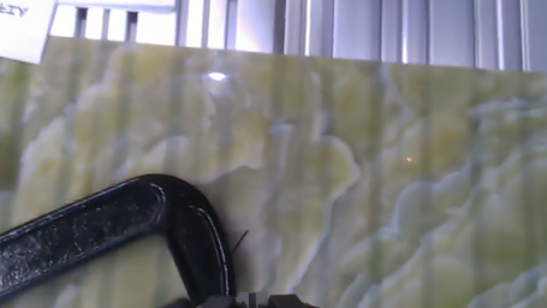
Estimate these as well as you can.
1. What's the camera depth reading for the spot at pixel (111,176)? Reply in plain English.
The depth at the spot at pixel (111,176) is 40.3 cm.
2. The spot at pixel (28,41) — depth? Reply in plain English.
The spot at pixel (28,41) has a depth from the camera of 41.7 cm.
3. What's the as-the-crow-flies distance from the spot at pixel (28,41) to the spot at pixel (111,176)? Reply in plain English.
Taking depth into account, the spot at pixel (28,41) and the spot at pixel (111,176) are 12.4 cm apart.
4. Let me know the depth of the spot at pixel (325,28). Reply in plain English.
The spot at pixel (325,28) has a depth from the camera of 43.5 cm.
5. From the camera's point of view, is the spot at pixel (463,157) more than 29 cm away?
yes
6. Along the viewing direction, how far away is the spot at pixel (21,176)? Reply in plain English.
The camera is separated from the spot at pixel (21,176) by 40.0 cm.
